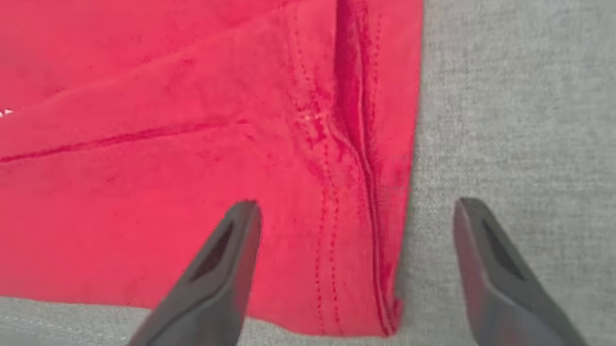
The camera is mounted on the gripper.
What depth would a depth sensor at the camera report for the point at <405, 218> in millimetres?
145 mm
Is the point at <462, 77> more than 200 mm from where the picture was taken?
no
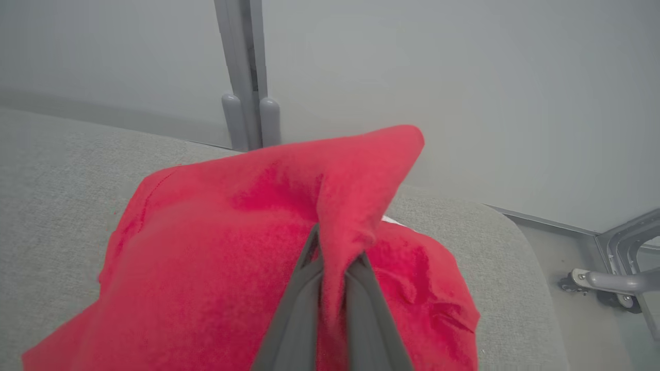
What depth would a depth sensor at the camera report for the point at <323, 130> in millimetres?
512 mm
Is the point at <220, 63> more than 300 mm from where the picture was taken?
yes
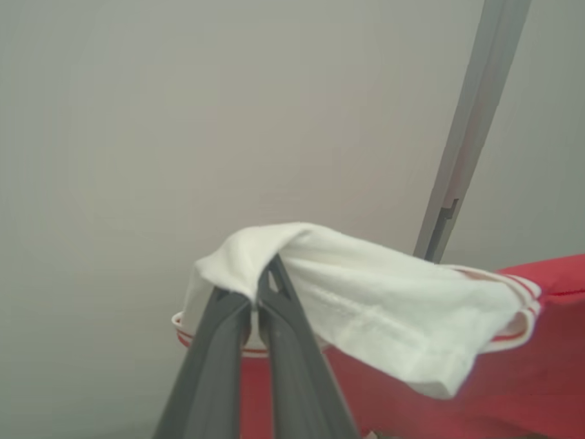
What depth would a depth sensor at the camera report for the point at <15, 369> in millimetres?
308 mm
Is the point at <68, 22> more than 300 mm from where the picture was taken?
no
